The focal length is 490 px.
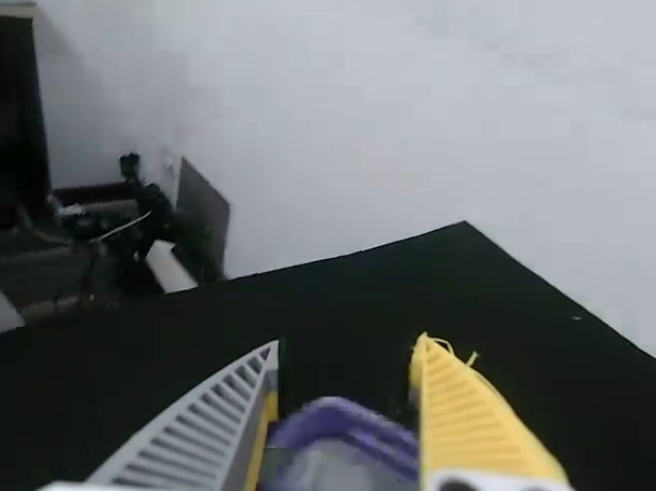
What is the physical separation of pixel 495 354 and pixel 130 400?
29.9 centimetres

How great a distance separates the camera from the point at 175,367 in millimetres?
359

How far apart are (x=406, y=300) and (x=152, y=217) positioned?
88.0cm

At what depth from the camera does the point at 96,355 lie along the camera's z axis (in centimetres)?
35.3

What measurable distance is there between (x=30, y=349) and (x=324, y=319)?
22.2 centimetres

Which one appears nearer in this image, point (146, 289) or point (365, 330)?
point (365, 330)

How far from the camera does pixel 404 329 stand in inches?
17.18

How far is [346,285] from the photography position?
461 mm

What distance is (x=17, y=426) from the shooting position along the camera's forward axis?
11.93 inches

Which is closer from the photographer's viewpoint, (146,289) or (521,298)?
(521,298)

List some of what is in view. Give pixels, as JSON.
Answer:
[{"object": "purple pouch", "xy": [337, 441]}, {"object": "white wall", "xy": [415, 89]}]

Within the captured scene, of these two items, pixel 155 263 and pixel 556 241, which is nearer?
pixel 556 241

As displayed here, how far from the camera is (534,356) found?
0.447 meters

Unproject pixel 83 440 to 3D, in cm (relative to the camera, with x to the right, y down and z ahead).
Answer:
(-15.2, 12.2, 30.7)

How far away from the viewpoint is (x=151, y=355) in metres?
0.363

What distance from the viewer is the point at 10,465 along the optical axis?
0.286 metres

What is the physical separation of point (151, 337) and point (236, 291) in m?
0.081

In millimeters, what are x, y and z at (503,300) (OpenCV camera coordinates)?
(174, 55, 496)
